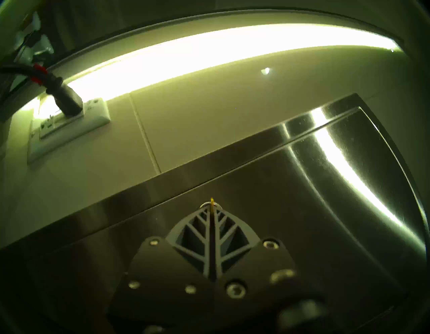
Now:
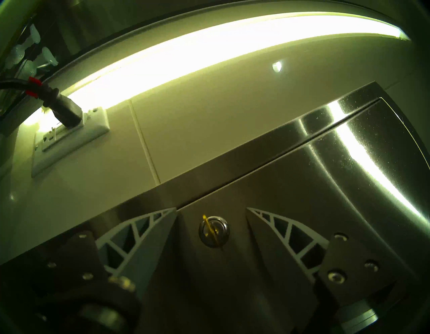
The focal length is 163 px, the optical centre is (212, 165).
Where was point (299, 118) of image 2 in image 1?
[283, 122]
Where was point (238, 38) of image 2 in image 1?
[234, 43]
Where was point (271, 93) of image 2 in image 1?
[261, 98]
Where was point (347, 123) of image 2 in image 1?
[326, 128]
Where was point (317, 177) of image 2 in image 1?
[297, 173]
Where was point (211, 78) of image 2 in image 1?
[208, 80]
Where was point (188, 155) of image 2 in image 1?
[186, 149]
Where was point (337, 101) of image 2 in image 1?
[319, 109]
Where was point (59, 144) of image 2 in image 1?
[57, 133]
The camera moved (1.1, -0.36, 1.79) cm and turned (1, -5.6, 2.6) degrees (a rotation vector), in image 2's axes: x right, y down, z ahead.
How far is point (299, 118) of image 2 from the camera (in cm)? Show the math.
In image 1: (283, 122)
Lens distortion: small
Corrected for the turn = (283, 122) rotated by (-1, 5.6, -2.6) degrees = (300, 119)
Parallax in x = 300 − 299 = 1 px, too small to triangulate
Depth by eye ≈ 15.3 cm
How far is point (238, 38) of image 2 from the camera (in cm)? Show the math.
In image 1: (234, 43)
Lens distortion: too large to triangulate
Depth by eye ≈ 21.3 cm
